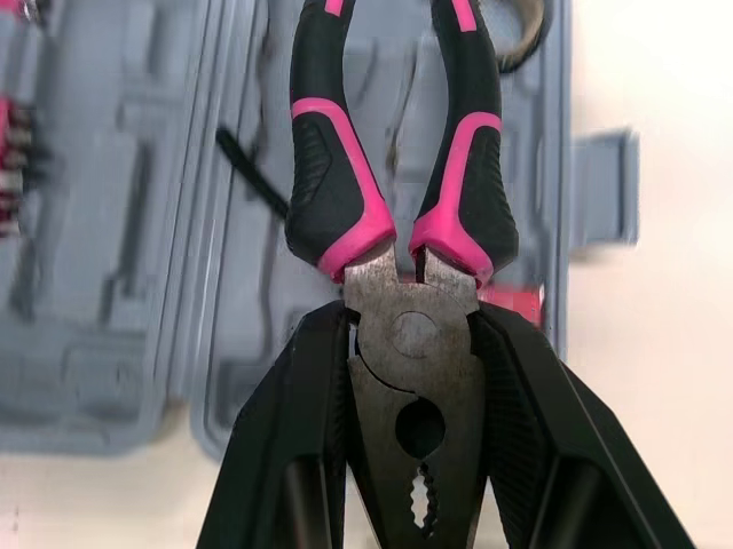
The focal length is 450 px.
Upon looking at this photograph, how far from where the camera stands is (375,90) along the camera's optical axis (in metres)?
0.165

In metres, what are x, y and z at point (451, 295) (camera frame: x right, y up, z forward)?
(0.017, -0.003, 0.087)

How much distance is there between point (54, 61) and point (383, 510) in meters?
0.184

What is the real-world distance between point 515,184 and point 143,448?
0.152m

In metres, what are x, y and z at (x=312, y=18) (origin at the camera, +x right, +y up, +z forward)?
(-0.012, 0.060, 0.102)

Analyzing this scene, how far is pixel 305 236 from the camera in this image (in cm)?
8.9

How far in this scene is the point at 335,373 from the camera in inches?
2.69

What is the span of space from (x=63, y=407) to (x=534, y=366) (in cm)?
14.4

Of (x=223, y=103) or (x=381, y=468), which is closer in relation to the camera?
(x=381, y=468)

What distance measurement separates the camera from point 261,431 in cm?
6.2

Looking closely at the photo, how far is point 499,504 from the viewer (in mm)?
73

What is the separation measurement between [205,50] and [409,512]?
16.0 cm

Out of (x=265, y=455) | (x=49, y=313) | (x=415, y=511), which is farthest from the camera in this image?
(x=49, y=313)

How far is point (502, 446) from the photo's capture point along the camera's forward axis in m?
0.072

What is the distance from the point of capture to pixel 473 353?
0.086m

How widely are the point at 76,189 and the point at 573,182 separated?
171 mm

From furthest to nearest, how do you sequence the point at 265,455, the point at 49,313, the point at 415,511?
the point at 49,313 > the point at 415,511 > the point at 265,455

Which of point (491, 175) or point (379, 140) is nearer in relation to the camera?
point (491, 175)

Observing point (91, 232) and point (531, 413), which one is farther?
point (91, 232)

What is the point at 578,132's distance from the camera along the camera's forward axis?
17.3cm

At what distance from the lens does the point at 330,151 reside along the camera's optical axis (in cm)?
9.2

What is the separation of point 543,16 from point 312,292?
0.135m

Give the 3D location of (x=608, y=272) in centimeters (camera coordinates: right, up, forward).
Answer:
(9.1, 0.3, 16.7)
